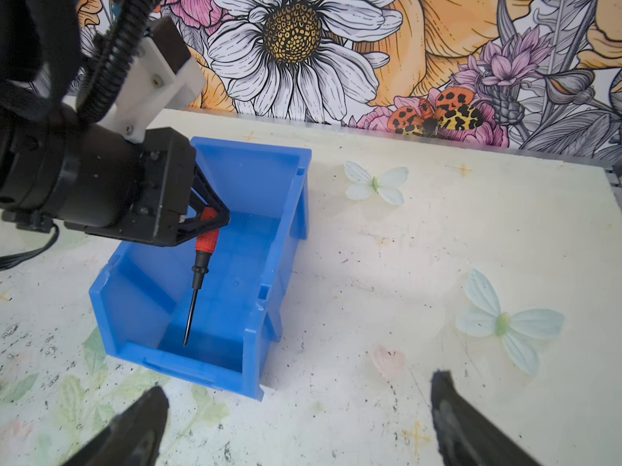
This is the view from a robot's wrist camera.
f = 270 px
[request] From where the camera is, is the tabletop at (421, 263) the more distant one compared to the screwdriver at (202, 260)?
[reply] yes
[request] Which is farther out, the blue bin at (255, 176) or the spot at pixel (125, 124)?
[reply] The blue bin at (255, 176).
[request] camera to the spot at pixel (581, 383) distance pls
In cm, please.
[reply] 27.7cm.
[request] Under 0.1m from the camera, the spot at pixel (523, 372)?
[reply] no
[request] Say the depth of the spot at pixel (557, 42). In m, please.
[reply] Close to 0.385m.
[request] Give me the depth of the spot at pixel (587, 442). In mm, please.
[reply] It's 249mm away.
